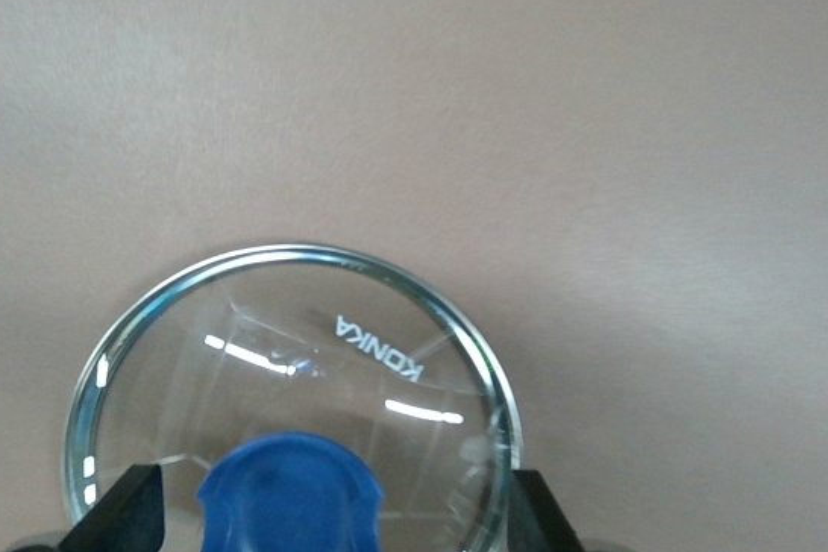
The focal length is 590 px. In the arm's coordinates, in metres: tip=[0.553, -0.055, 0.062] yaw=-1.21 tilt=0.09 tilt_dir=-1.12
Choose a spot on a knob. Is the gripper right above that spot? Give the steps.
Knob: at (291, 525)
Where the gripper would land: (335, 478)
Offset right in the image: about -0.014 m
Offset up in the image: about -0.014 m
Image right, in the arm's axes = (cos(yaw), sin(yaw)) = (cos(-1.21), sin(-1.21)) = (0.353, -0.936)
Image up, in the arm's axes = (-sin(yaw), cos(yaw)) = (0.936, 0.353)
Move = offset right * image right + offset up * image up = -0.014 * (0.353, -0.936) + (-0.014) * (0.936, 0.353) = (-0.018, 0.008) m
New position = tip + move = (0.553, -0.055) + (-0.018, 0.008) = (0.535, -0.047) m
Distance to move = sqrt((-0.018)^2 + 0.008^2) = 0.01970 m
Lined up (within 0.02 m)? 0.01970 < 0.02, so yes
